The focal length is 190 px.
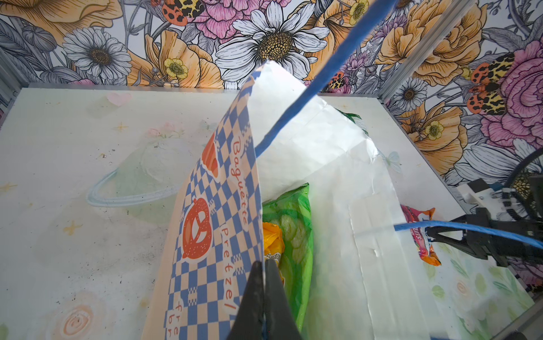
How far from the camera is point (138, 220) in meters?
0.348

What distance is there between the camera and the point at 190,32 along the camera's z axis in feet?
1.562

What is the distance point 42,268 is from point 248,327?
0.409m

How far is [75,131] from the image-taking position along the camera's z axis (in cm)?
40.9

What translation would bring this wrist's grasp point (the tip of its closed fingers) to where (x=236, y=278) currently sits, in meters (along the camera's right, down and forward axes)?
(-0.017, 0.015, 0.023)

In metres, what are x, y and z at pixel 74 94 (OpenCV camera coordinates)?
(-0.458, -0.155, 0.457)

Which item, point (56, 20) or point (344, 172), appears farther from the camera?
point (56, 20)

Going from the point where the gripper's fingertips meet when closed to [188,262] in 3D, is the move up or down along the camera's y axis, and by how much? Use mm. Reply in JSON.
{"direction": "down", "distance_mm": 33}

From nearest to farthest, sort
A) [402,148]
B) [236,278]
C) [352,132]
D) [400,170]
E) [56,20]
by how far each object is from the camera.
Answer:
[236,278] → [352,132] → [56,20] → [400,170] → [402,148]

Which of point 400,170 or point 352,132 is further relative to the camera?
point 400,170

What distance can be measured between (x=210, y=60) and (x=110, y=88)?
270mm

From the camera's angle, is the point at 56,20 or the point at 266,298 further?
the point at 56,20

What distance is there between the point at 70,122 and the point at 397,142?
0.932 metres

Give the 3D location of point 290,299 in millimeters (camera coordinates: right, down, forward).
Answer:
(34, 171, 258)

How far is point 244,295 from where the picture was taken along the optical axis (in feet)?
0.234

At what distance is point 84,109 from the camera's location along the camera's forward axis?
0.444 metres

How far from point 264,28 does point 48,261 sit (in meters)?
0.625

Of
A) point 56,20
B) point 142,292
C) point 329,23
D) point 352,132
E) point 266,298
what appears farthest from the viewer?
point 329,23

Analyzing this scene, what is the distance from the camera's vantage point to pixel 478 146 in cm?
59.8

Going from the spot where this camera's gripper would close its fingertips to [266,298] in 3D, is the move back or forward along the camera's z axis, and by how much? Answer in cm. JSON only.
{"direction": "back", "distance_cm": 2.3}

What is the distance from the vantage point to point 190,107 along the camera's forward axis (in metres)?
0.526

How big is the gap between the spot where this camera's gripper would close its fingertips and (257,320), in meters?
0.033

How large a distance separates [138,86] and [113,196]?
1.073ft

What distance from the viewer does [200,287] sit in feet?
0.490

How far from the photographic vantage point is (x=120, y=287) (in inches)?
11.56

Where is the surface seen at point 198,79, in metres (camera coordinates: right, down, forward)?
(-0.202, -0.239, 0.579)

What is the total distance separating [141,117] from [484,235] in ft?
2.392
